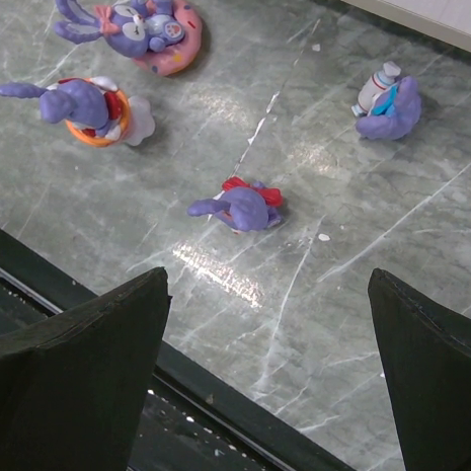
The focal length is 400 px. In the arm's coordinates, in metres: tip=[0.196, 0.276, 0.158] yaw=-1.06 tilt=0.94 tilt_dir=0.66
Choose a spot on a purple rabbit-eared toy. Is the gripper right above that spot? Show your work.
Purple rabbit-eared toy: at (134, 31)
Going straight down, the gripper lands at: (318, 265)
Offset right in the picture ≈ -0.123 m
Offset up in the picture ≈ 0.165 m
Picture right, in the arm's axes = (cos(yaw), sin(yaw)) = (cos(-1.06), sin(-1.06)) = (0.489, -0.872)
Picture up, in the arm's axes = (-sin(yaw), cos(yaw)) = (0.872, 0.489)
Move = offset right × picture right + offset up × picture up = -0.123 × (0.489, -0.872) + 0.165 × (0.872, 0.489) = (0.084, 0.188) m
Goal = tip + move = (0.196, 0.276) + (0.084, 0.188) = (0.280, 0.464) m
Length of the move = √(0.084² + 0.188²) = 0.206 m
Lined up (within 0.02 m)? 0.206 ≥ 0.02, so no
